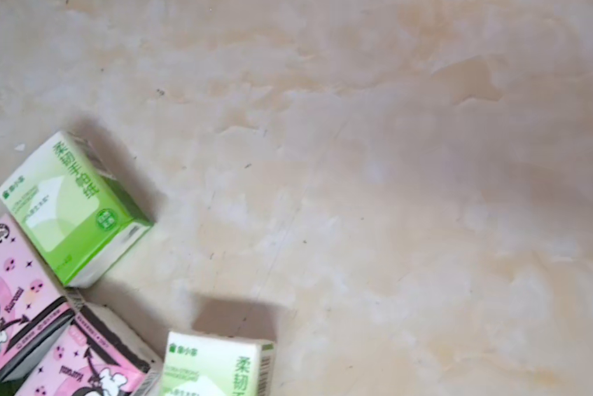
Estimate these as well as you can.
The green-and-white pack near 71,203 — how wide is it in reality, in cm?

8.0 cm

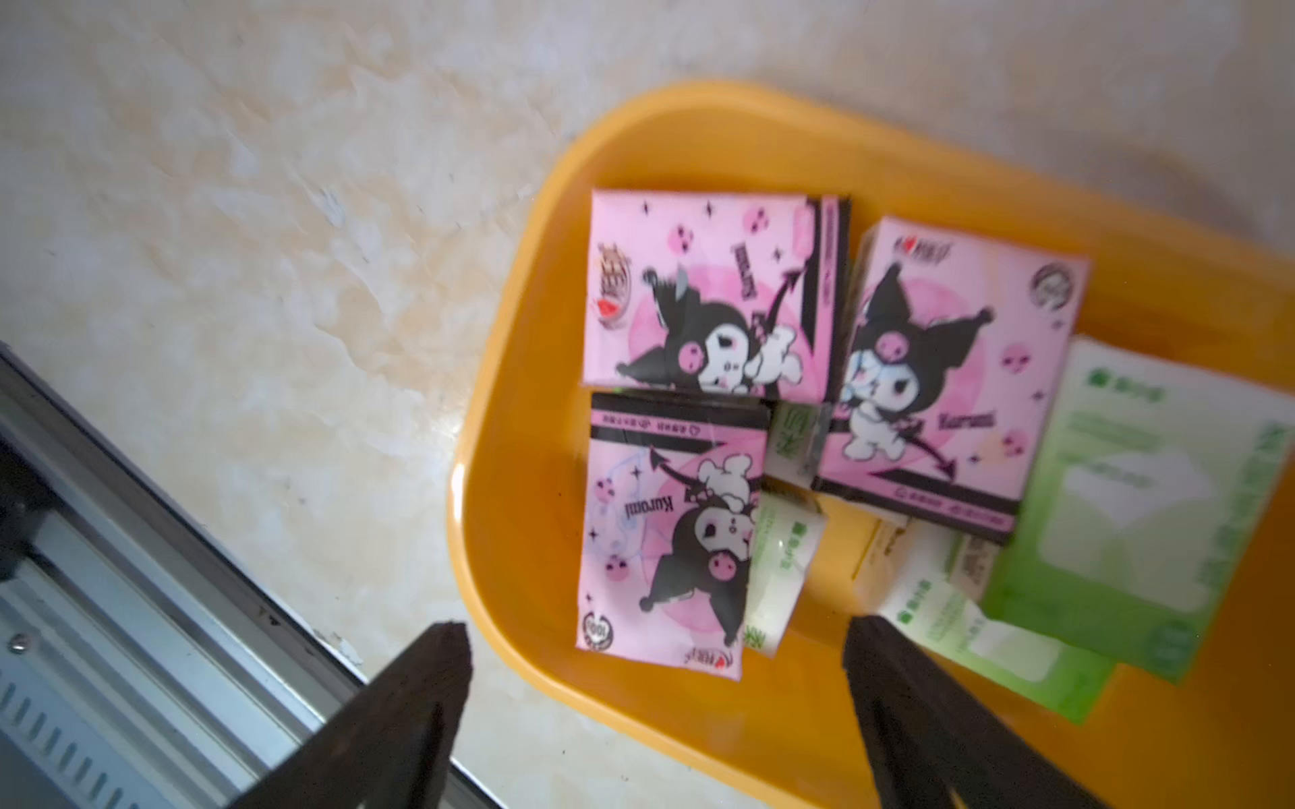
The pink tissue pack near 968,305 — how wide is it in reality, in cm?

5.3 cm

